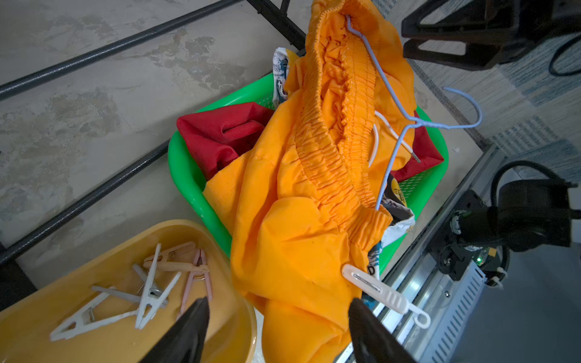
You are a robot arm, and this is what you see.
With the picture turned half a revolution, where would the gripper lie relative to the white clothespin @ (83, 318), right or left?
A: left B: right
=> A
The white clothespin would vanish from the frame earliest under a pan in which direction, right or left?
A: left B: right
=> B
